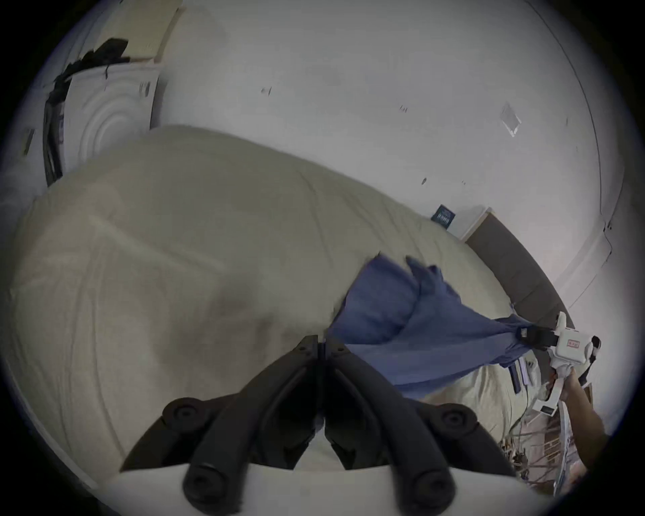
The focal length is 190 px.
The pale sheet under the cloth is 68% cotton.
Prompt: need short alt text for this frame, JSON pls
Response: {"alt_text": "Wrist camera view of a blue cloth on a pale bed-like surface, with a second gripper holding one end"}

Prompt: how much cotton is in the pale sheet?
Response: The pale sheet is 68% cotton.

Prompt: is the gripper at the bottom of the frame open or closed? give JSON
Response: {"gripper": "closed"}

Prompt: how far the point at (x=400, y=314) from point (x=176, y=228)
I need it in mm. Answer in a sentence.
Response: distance from the point at (x=400, y=314) to point (x=176, y=228) is roughly 408 millimeters

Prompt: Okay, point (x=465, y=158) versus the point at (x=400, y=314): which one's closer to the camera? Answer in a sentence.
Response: In this photo, of point (x=465, y=158) and the point at (x=400, y=314), the one closer to the camera is the point at (x=400, y=314).

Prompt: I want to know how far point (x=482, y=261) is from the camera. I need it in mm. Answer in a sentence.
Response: Point (x=482, y=261) sits 966 millimeters from the camera.

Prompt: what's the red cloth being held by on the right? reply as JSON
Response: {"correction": "the cloth is blue, not red", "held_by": "a white and black handheld gripper"}

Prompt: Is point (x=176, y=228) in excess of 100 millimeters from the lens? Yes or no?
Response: yes

